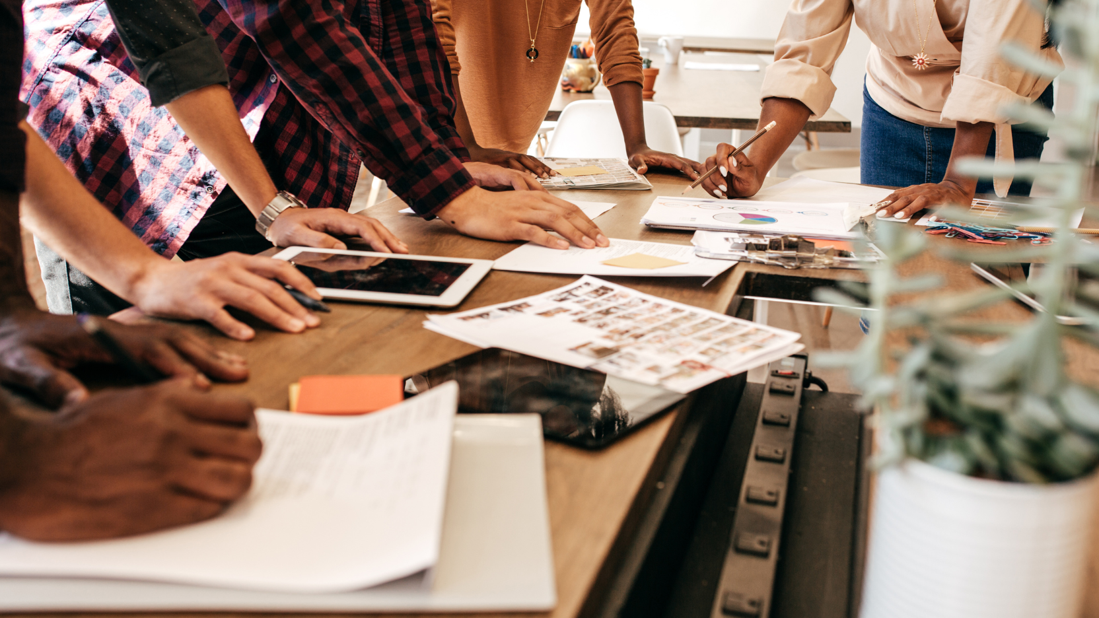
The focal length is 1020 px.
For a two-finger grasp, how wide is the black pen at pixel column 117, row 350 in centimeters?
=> 1.0
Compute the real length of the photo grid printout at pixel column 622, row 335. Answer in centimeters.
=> 33.3
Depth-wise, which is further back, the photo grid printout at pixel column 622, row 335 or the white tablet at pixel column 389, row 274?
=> white tablet
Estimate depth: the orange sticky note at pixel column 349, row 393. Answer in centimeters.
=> 77.4
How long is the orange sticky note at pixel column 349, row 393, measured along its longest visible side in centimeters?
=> 8.0
